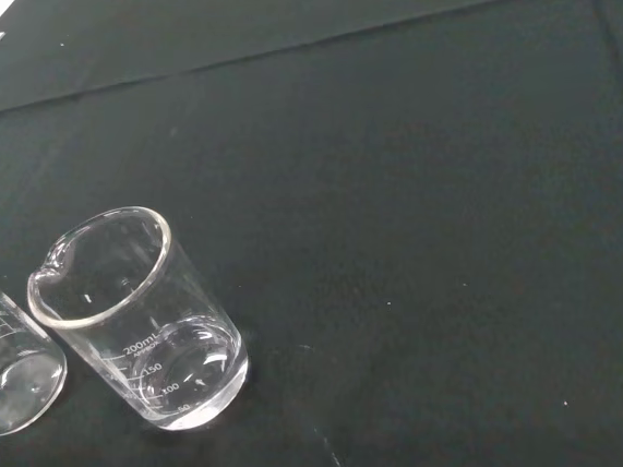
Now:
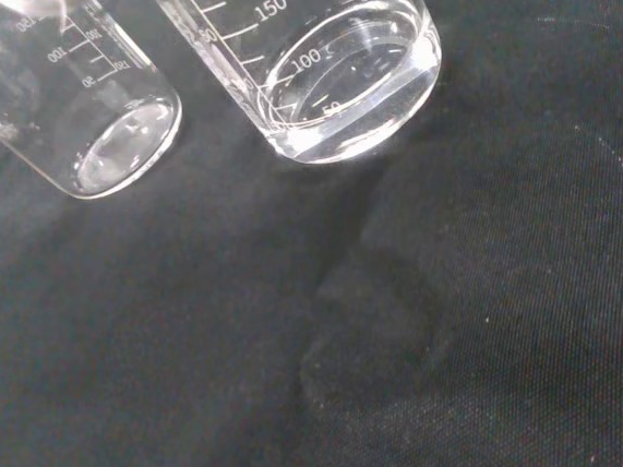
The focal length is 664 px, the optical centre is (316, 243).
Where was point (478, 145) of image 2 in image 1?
[266, 433]
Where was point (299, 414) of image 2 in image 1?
out of view
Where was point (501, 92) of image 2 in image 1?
[280, 395]
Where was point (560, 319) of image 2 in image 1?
out of view
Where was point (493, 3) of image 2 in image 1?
[278, 326]
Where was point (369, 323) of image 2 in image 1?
out of view
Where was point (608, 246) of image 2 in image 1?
out of view
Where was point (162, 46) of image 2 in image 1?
hidden
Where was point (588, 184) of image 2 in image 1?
out of view
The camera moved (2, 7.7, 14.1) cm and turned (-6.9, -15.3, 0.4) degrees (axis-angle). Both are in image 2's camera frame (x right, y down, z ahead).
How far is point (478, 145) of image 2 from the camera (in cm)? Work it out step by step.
Match in image 1: (266, 433)
Lens distortion: small
With the camera's turn undone = (266, 433) rotated by (6.9, 15.3, -0.4) degrees = (445, 351)
Shift in y = 351 - 145 = 206 px
Pixels from centre = 351 - 243 = 108 px
Depth = (focal length * move down - pixels from centre * move ahead) / shift = (664 * 7.7 - 108 * 14.1) / 206 = (5112.8 - 1522.8) / 206 = 3590 / 206 = 17.4 cm
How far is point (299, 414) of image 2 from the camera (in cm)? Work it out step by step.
Match in image 1: out of view, so can't triangulate
Estimated depth ≈ 15.4 cm
